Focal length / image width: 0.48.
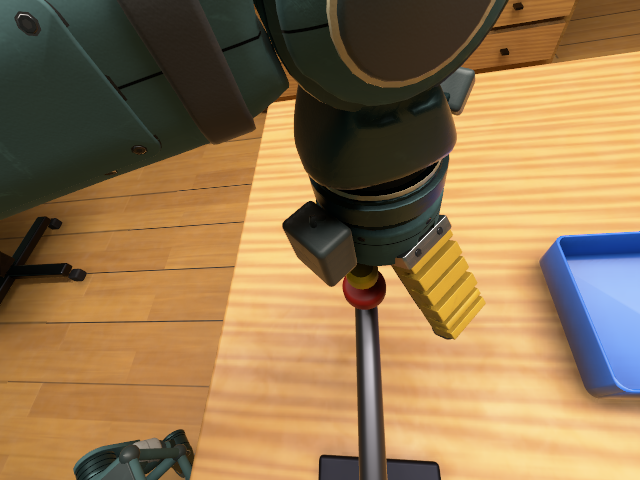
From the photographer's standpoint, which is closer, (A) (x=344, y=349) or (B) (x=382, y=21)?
(B) (x=382, y=21)

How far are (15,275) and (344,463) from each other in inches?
72.54

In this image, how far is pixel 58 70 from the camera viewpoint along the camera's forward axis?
0.07 metres

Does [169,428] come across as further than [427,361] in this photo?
Yes

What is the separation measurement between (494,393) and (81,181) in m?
0.37

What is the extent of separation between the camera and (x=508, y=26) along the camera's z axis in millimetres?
1458

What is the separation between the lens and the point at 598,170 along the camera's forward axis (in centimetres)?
42.2

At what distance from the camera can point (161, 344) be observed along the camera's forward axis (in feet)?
4.09

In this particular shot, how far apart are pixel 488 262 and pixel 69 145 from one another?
0.41 metres

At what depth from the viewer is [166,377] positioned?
117.3 centimetres

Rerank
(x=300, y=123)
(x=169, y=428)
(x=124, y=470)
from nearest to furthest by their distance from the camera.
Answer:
(x=300, y=123)
(x=124, y=470)
(x=169, y=428)

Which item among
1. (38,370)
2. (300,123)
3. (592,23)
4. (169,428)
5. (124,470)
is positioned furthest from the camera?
(592,23)

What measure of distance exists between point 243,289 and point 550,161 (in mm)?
462

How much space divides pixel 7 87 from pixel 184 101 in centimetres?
3.7

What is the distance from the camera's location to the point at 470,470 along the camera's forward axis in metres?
0.28

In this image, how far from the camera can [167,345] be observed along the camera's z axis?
1.24 metres

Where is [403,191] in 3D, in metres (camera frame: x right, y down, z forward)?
(0.036, -0.021, 0.136)

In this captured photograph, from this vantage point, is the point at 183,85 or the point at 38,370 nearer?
the point at 183,85

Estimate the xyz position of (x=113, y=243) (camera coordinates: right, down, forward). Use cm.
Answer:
(-104.0, 1.8, 158.8)

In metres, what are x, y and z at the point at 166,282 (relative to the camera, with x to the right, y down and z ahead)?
(-0.682, 0.189, 1.402)

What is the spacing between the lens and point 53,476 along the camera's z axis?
41.82 inches

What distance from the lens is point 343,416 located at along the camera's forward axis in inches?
12.70

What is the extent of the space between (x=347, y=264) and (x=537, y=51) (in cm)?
192.9
